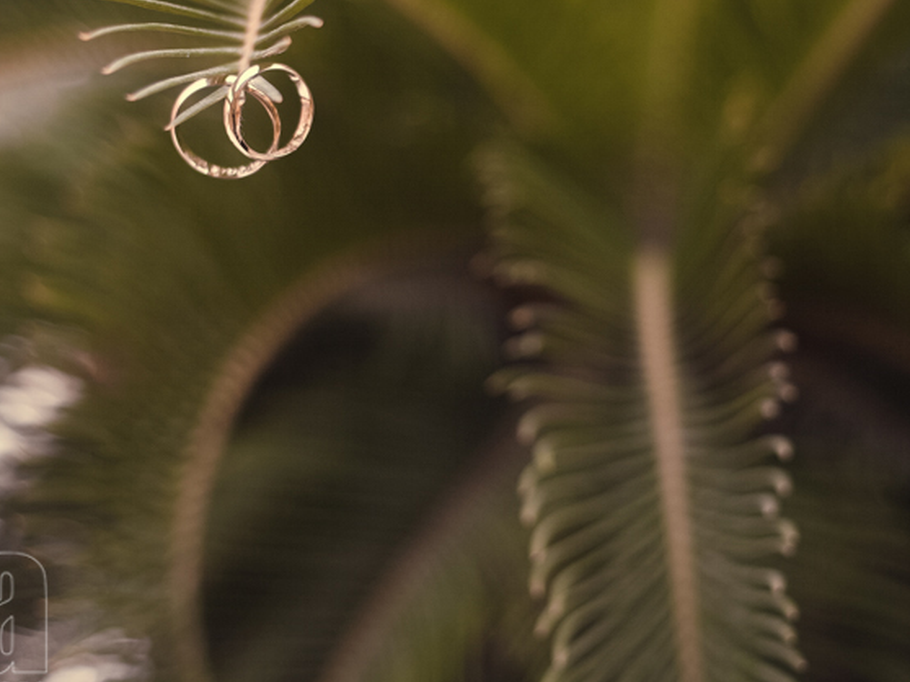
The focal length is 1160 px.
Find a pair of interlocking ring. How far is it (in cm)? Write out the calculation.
Pixel: (235, 119)
Endpoints: (175, 146), (310, 97)
Size in pixels = √((310 − 175)² + (146 − 97)²) = 144 px
Physical size ≈ 2.6 cm
Depth = focal length × physical size ÷ size in pixels = 1160 × 2.6 ÷ 144 = 20.9 cm
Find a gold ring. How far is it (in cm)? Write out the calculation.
Pixel: (199, 160)
Endpoints: (183, 90), (255, 172)
Size in pixels = √((255 − 183)² + (172 − 90)²) = 109 px
Physical size ≈ 2.2 cm
Depth = focal length × physical size ÷ size in pixels = 1160 × 2.2 ÷ 109 = 23.4 cm
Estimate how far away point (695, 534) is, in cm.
32.6
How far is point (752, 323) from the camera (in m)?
0.350
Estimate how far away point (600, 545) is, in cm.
32.9
